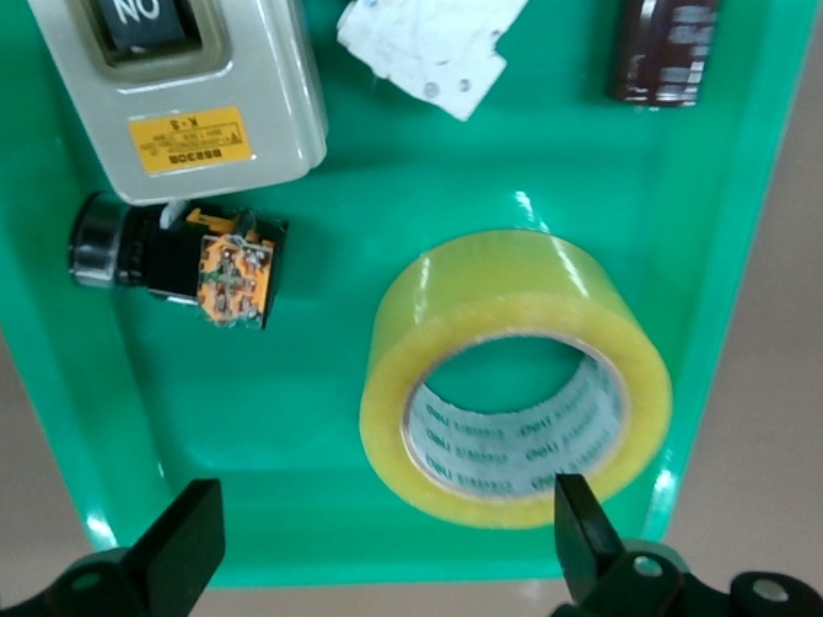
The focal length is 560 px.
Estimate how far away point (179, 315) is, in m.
0.232
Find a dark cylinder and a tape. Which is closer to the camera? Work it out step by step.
Dark cylinder: pixel (675, 6), depth ≈ 15.9 cm
Tape: pixel (517, 378), depth ≈ 25.4 cm
Compare the depths: 15.9 < 25.4
Closer: dark cylinder
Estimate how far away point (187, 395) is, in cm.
25.1
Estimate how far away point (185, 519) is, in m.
0.128
